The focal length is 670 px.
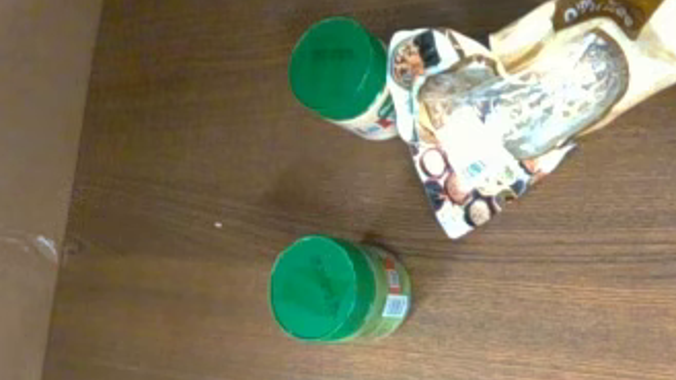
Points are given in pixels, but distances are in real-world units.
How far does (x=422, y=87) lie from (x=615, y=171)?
13.9cm

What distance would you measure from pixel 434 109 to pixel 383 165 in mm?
83

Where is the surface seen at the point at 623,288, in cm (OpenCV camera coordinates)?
(17.9, 6.2, 40.1)

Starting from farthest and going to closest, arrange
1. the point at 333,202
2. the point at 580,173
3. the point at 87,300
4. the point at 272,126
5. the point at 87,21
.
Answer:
the point at 87,21
the point at 87,300
the point at 272,126
the point at 333,202
the point at 580,173

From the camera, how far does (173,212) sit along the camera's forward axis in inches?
24.23

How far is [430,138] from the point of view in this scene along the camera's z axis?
448 millimetres

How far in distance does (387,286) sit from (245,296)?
0.525ft

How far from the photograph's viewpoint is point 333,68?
0.450 m

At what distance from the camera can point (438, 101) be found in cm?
43.7

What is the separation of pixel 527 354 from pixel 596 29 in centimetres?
21.2

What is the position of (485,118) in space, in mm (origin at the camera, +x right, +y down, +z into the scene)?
(96, -47, 424)

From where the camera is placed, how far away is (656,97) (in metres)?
0.410

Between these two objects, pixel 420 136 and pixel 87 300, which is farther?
pixel 87 300

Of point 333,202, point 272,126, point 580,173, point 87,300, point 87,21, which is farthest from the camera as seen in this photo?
point 87,21

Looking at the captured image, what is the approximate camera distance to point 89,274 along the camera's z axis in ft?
2.157

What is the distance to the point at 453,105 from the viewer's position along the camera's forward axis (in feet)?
1.418

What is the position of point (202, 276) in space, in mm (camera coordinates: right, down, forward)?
(-112, 73, 585)

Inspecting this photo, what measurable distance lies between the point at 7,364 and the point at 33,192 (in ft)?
0.513

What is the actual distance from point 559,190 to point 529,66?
86 mm

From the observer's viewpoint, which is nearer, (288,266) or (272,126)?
(288,266)

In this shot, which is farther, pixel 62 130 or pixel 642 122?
pixel 62 130

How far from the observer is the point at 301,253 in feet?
1.410

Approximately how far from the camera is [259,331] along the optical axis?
543mm
